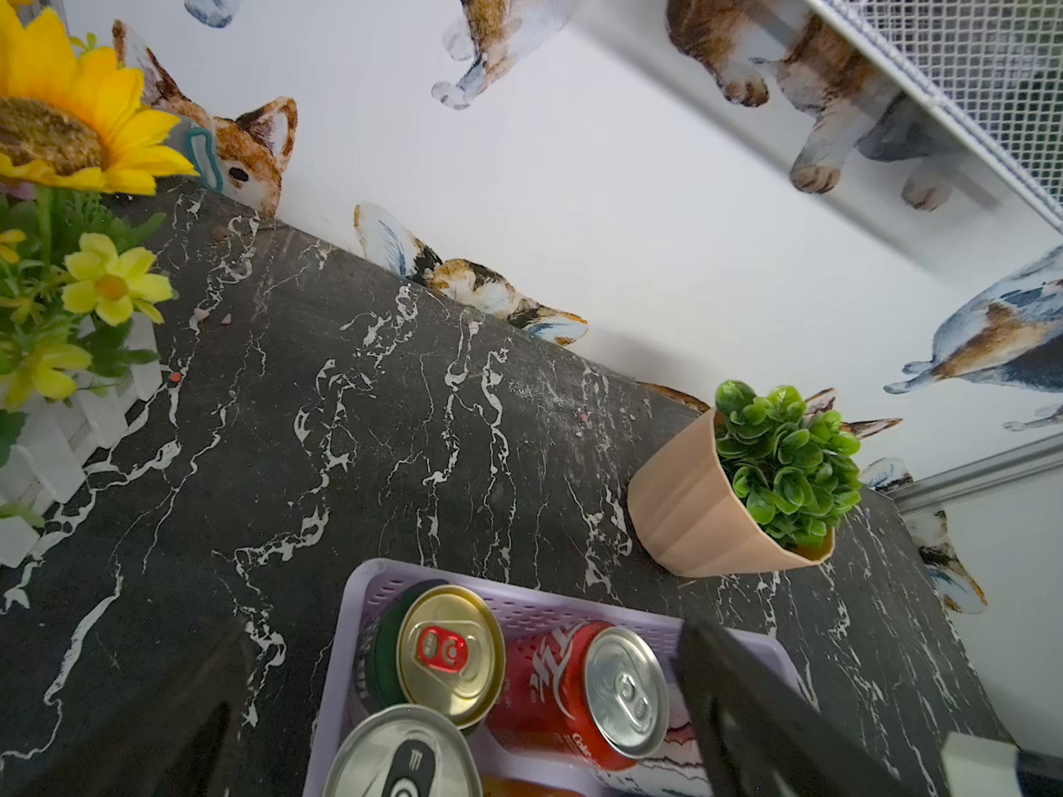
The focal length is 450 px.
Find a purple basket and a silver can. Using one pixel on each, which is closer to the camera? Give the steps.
Purple basket: pixel (531, 612), depth ≈ 27.2 cm
Silver can: pixel (402, 756), depth ≈ 16.1 cm
Comparison: 16.1 < 27.2
Closer: silver can
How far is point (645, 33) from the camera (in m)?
0.325
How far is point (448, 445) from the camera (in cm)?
39.8
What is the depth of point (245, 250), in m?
0.410
